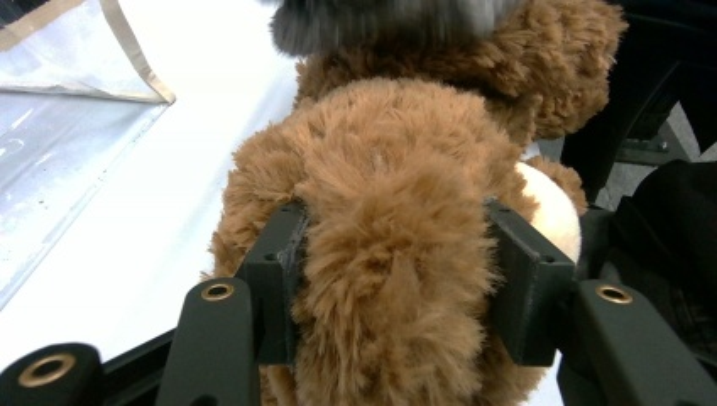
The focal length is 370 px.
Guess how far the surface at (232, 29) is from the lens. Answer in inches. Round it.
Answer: 15 inches.
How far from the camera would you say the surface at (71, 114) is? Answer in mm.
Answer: 297 millimetres.
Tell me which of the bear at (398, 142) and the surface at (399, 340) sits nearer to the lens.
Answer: The surface at (399, 340).
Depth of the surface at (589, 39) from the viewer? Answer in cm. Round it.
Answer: 20 centimetres.
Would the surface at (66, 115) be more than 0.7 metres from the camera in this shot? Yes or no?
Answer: No.
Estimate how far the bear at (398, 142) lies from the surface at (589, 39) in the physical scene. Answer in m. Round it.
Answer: 0.17 metres.
